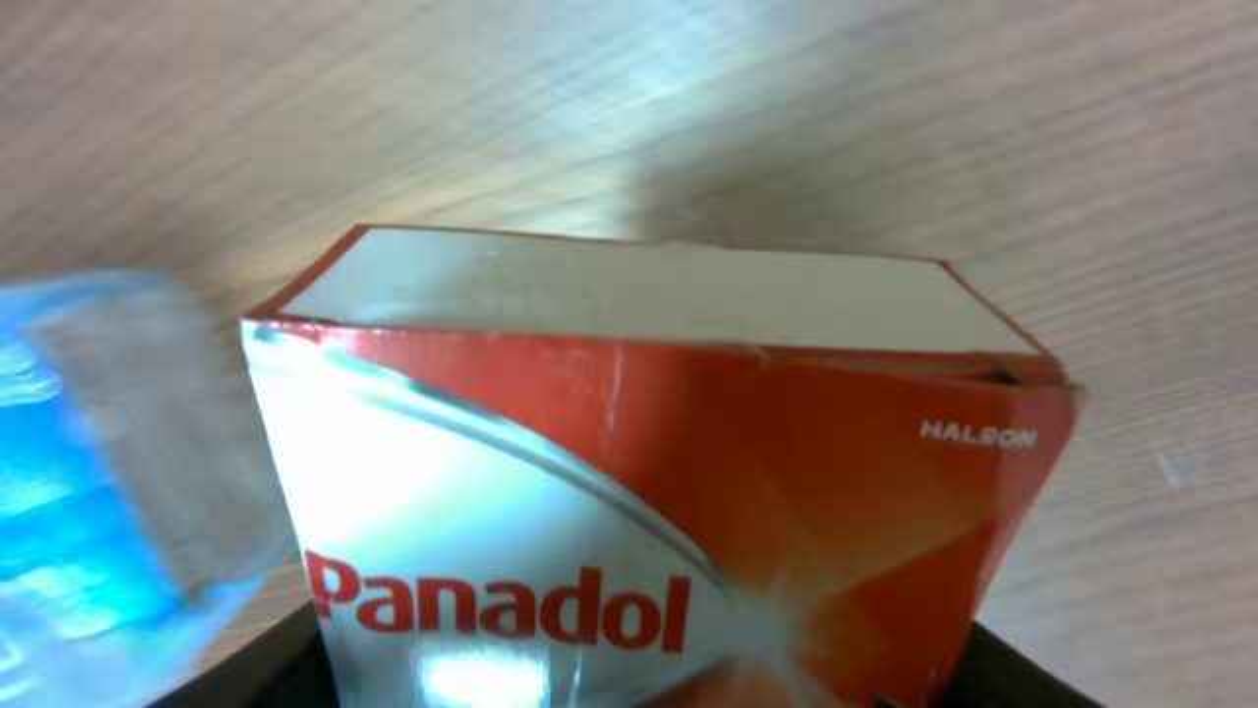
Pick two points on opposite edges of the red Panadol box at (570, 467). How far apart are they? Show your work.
Actual size ≈ 6.9 cm
Endpoints: (278, 465), (1049, 471)
Size in pixels = √((1049 - 278)² + (471 - 465)²) = 771 px
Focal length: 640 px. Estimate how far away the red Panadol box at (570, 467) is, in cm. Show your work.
Depth = focal length × actual size / size in pixels = 640 × 6.9 / 771 = 5.7 cm
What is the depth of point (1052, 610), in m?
0.207
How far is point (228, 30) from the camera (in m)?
0.179
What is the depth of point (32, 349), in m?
0.166
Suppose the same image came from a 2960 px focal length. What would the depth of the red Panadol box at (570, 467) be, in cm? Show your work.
Depth = focal length × actual size / size in pixels = 2960 × 6.9 / 771 = 26.5 cm
